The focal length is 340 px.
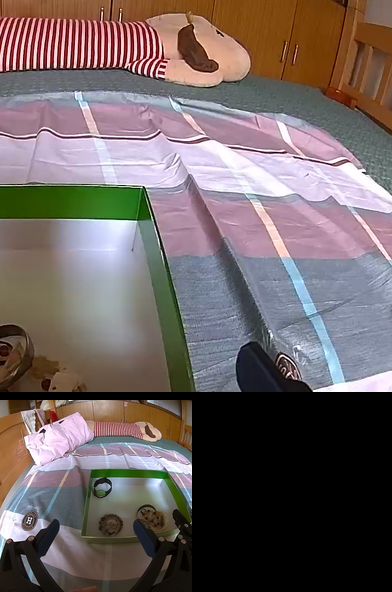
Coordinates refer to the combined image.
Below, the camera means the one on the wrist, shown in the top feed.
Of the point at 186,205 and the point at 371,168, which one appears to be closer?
the point at 186,205

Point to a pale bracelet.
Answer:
(21, 387)

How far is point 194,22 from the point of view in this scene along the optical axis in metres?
0.961

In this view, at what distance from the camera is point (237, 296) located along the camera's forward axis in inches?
11.49

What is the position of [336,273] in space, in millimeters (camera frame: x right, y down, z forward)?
(170, 81, 368)

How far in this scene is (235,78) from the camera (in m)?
1.036

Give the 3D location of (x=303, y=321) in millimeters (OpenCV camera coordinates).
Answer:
(108, 110, 294)

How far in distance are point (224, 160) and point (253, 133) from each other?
172 millimetres

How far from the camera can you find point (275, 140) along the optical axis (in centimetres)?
67.9

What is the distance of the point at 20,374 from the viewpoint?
0.163 meters

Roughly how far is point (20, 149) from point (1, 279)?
0.828 feet

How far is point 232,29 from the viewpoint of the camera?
1.241 meters

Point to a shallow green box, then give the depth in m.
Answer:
[166, 278], 0.203 m

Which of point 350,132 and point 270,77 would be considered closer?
point 350,132

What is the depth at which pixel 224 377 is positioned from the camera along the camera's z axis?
0.749 ft

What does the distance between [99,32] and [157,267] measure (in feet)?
2.860

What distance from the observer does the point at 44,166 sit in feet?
1.332

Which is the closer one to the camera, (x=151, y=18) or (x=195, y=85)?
(x=195, y=85)

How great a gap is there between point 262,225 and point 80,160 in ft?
0.831
